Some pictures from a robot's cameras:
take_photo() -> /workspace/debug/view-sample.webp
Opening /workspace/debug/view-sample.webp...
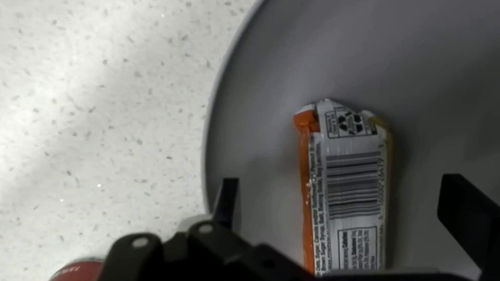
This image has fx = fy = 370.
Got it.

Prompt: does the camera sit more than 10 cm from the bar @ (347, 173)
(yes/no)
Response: Yes.

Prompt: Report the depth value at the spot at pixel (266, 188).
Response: About 19.6 cm.

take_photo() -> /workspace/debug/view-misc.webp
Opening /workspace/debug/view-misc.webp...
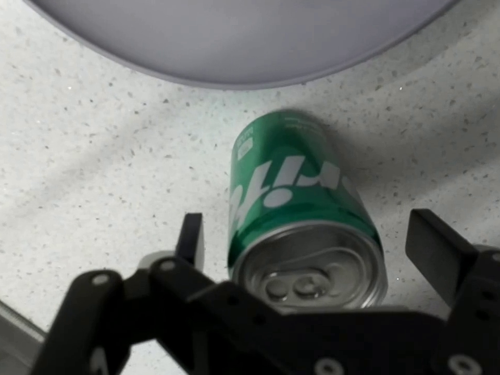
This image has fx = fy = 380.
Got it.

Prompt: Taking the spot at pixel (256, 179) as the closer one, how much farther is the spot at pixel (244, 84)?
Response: About 3.0 cm.

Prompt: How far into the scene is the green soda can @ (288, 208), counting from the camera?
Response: About 13.5 cm.

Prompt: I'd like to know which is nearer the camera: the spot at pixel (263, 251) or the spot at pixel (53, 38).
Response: The spot at pixel (263, 251).

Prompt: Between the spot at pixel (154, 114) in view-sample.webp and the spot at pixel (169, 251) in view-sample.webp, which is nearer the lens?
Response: The spot at pixel (169, 251) in view-sample.webp.

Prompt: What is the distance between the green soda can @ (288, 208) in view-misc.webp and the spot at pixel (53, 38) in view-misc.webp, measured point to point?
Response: About 14.7 cm.

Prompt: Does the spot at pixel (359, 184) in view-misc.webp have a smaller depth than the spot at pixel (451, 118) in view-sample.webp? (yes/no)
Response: No.

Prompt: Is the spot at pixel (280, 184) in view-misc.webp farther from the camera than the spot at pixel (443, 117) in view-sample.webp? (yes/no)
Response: No.

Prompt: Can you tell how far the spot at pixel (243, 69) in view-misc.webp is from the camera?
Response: About 19.2 cm.

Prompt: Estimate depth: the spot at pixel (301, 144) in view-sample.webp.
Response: About 17.5 cm.

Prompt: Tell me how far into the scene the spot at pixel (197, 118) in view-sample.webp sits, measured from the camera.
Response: About 18.9 cm.

